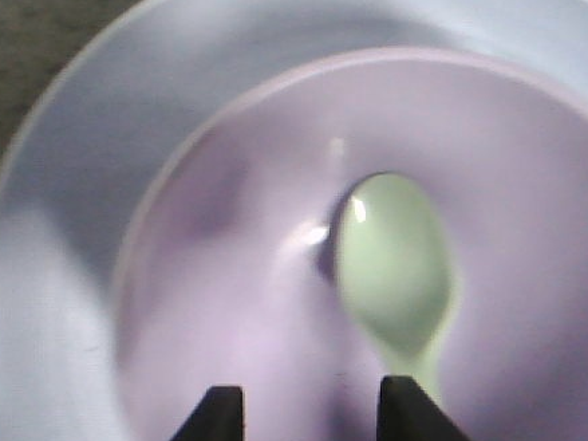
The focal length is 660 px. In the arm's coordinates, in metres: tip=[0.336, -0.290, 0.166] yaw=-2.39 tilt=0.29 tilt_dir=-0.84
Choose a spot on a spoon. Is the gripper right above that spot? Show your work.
Spoon: at (397, 267)
Where the gripper would land: (299, 338)
Gap right in the image ≈ 0.028 m
Gap up in the image ≈ 0.021 m
Image right, in the arm's axes = (cos(yaw), sin(yaw)) = (cos(-2.39), sin(-2.39)) = (-0.731, -0.683)
Image up, in the arm's axes = (-sin(yaw), cos(yaw)) = (0.683, -0.731)
Move = gap right × image right + gap up × image up = 0.028 × (-0.731, -0.683) + 0.021 × (0.683, -0.731) = (-0.006, -0.034) m
New position = tip + move = (0.336, -0.290) + (-0.006, -0.034) = (0.330, -0.324) m
Distance to move = √((-0.006)² + (-0.034)²) = 0.035 m
Lined up (within 0.02 m)? 0.035 ≥ 0.02, so no
